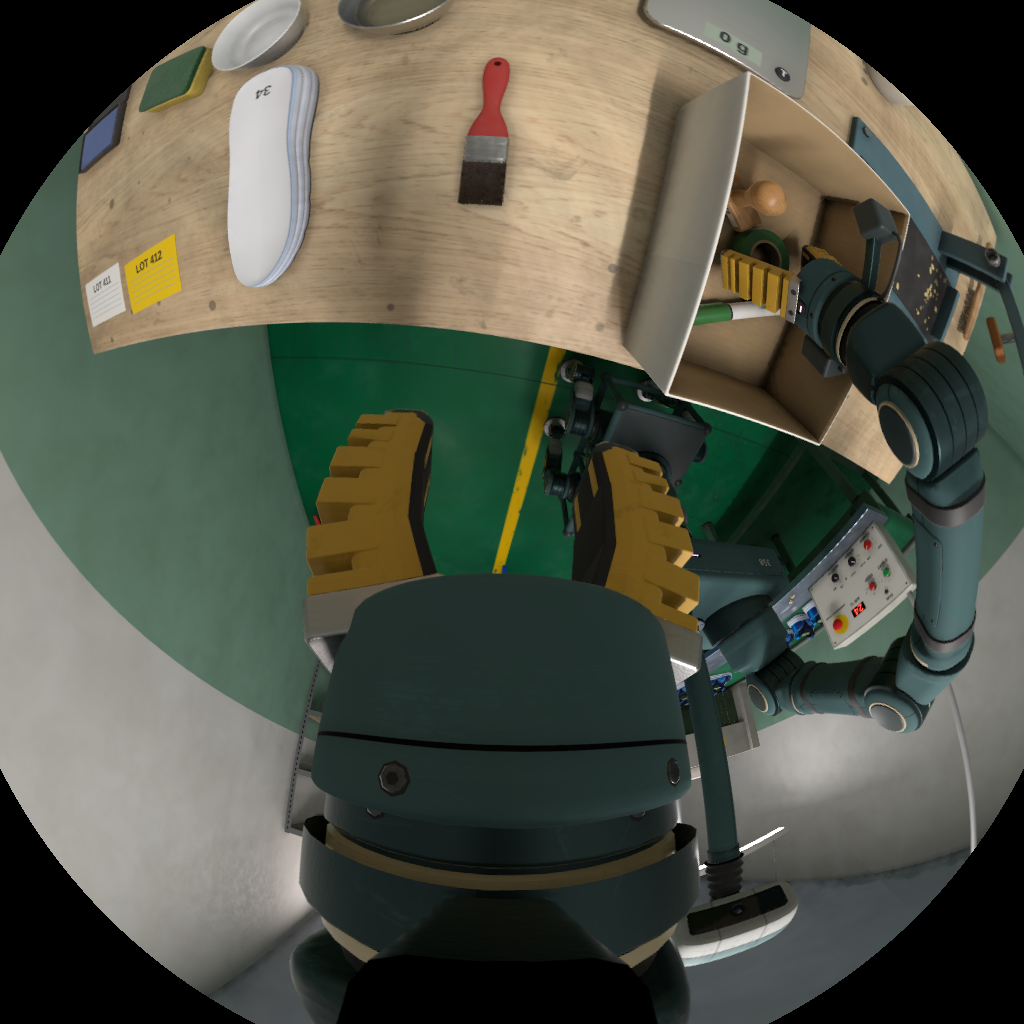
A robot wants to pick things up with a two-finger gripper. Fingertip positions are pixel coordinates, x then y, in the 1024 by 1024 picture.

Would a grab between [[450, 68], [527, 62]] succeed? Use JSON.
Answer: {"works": false, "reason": "off_balance"}

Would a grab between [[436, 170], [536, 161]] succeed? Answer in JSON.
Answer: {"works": true}

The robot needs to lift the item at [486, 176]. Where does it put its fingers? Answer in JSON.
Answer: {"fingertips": [[453, 127], [523, 128]]}

